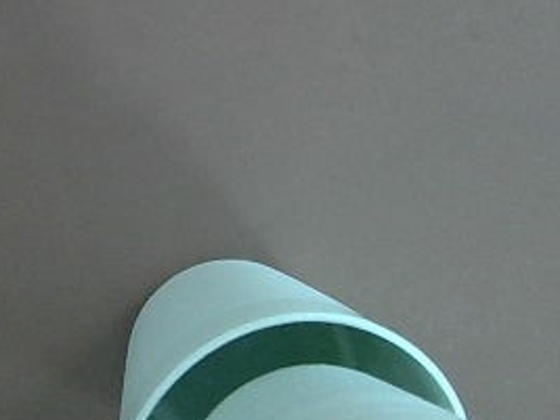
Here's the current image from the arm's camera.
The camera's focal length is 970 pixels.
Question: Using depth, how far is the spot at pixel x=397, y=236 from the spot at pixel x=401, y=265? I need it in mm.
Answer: 9 millimetres

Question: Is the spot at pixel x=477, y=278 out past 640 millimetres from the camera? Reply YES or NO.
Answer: NO

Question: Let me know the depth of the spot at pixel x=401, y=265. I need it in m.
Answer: 0.295 metres

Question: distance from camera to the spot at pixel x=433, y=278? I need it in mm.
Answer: 298 millimetres

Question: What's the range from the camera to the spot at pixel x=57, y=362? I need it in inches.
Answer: 10.9 inches

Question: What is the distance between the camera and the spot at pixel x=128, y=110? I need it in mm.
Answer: 267 millimetres

